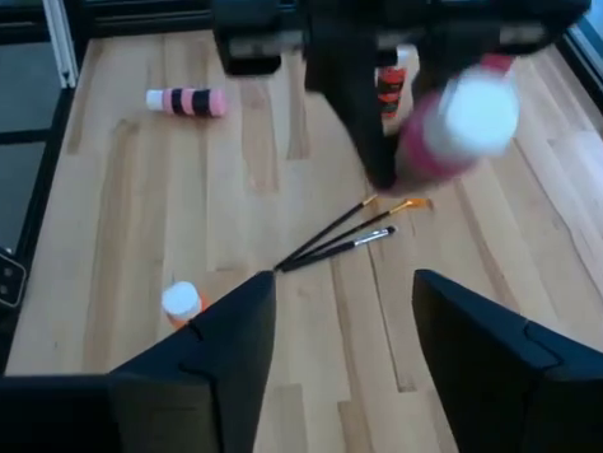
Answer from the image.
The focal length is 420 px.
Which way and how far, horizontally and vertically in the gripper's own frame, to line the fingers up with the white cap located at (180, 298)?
Left by 11.5 cm and down by 11.3 cm.

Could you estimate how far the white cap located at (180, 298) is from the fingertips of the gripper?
About 24.4 cm.

